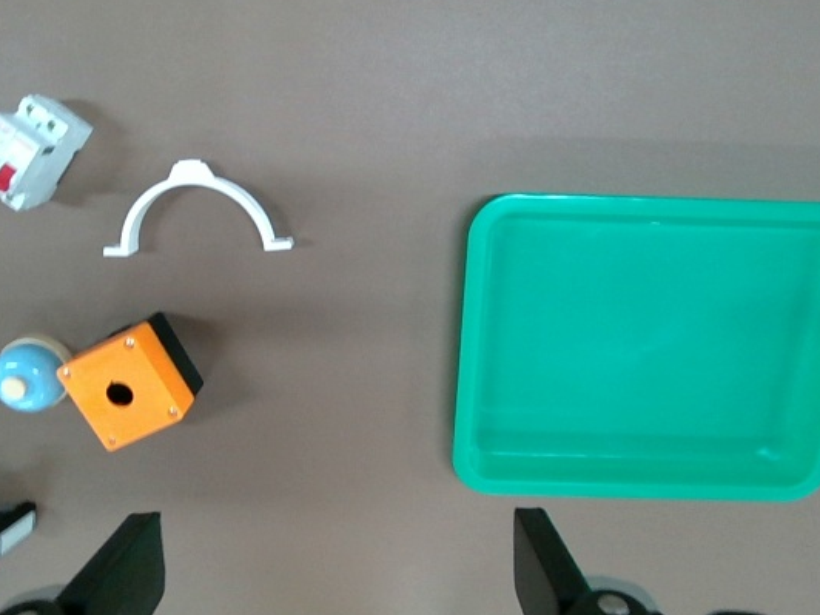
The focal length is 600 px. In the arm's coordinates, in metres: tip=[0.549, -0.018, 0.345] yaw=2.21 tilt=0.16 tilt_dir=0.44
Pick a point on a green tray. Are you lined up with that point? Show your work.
Green tray: at (663, 347)
Spot straight below the gripper: (373, 264)
Gap right in the image ≈ 0.250 m
Gap up in the image ≈ -0.076 m
Image right, in the arm's axes = (cos(yaw), sin(yaw)) = (cos(2.21), sin(2.21)) = (-0.597, 0.803)
Image up, in the arm's axes = (-sin(yaw), cos(yaw)) = (-0.803, -0.597)
Move = gap right × image right + gap up × image up = 0.250 × (-0.597, 0.803) + (-0.076) × (-0.803, -0.597) = (-0.088, 0.246) m
Goal = tip + move = (0.549, -0.018) + (-0.088, 0.246) = (0.461, 0.228) m
Length of the move = √((-0.088)² + 0.246²) = 0.261 m
Lined up (within 0.02 m)? 0.261 ≥ 0.02, so no
